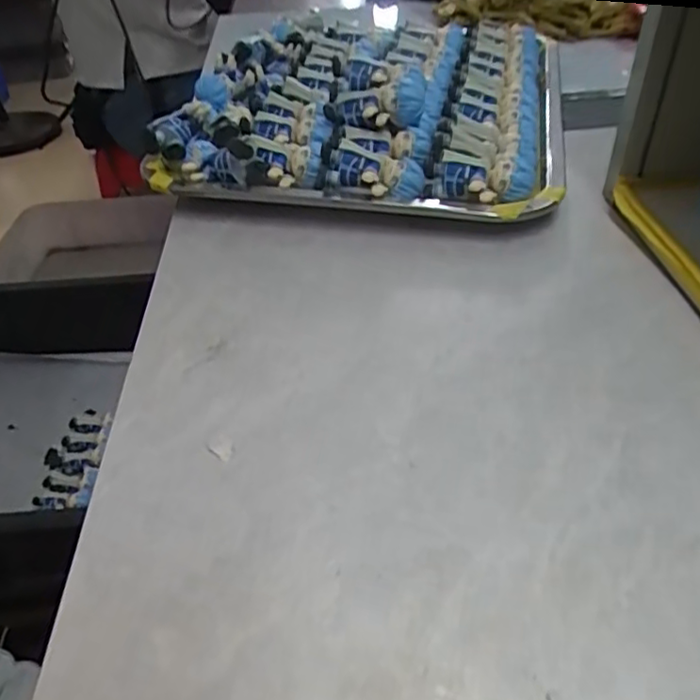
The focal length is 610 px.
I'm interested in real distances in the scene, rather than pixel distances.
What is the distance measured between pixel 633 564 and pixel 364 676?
0.301 feet

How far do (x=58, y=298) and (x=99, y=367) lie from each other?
0.363ft

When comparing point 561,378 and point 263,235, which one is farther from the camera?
point 263,235

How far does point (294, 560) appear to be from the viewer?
20.2 centimetres

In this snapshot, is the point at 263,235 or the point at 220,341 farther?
the point at 263,235

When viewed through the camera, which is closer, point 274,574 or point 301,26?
point 274,574

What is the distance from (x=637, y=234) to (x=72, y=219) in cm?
105.2

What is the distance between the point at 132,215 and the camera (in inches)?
43.33

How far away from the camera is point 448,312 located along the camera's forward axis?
0.951ft

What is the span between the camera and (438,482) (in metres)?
0.22

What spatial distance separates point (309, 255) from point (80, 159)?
6.540 ft

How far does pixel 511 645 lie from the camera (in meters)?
0.18

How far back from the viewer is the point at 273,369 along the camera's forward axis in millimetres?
272

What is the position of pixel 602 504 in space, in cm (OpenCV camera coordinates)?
(8.7, 5.3, 21.1)

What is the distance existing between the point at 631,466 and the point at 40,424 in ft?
2.41

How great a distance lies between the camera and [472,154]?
1.158 ft

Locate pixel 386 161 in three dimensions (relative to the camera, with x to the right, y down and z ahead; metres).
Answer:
(0.021, -0.107, 0.348)

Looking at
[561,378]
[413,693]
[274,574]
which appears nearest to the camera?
[413,693]

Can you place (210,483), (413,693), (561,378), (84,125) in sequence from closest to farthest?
(413,693) → (210,483) → (561,378) → (84,125)

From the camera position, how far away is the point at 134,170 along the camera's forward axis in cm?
110.5

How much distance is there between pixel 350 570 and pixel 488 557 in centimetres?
4.5

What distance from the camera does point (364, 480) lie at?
8.79 inches

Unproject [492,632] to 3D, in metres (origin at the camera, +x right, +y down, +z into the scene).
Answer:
(0.042, 0.083, 0.179)
